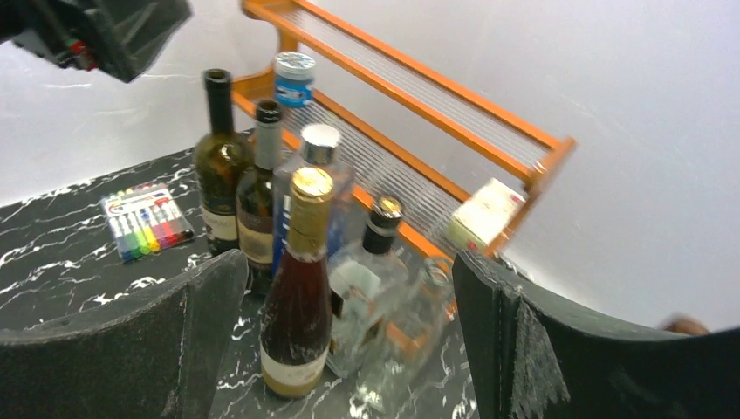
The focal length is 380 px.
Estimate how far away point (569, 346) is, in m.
0.07
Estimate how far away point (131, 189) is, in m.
0.62
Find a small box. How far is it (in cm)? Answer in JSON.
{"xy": [482, 217], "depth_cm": 46.6}
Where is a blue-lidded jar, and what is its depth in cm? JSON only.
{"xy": [294, 63], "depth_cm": 59.0}
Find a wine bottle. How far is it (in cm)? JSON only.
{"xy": [255, 183], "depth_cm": 41.6}
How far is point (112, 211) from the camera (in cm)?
58.5
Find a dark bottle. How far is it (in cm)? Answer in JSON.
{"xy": [297, 312], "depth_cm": 33.6}
